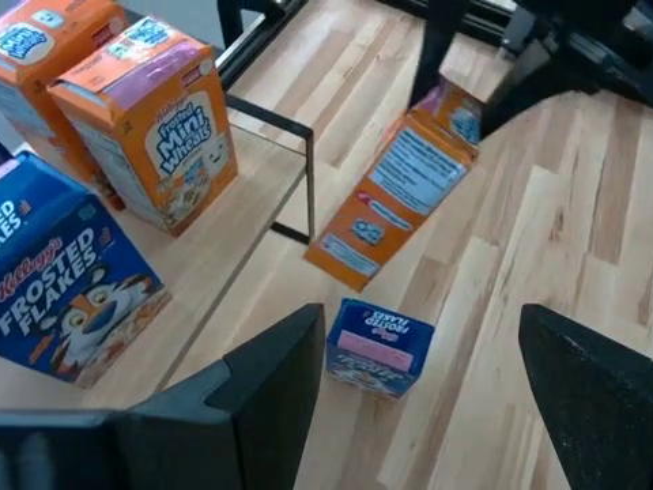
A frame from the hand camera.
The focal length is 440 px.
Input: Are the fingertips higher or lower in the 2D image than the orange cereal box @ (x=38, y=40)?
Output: lower
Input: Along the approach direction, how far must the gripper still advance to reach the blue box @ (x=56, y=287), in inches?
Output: 3.3
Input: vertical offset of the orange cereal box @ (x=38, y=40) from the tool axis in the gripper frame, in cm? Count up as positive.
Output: +7.9
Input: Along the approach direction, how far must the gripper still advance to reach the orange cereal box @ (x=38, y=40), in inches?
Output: 5.7
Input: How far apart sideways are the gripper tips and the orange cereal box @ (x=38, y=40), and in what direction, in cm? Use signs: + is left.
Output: +18.5
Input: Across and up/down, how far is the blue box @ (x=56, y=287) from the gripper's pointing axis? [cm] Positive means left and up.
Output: (+16.2, -2.9)
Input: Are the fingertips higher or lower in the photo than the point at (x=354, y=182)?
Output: lower
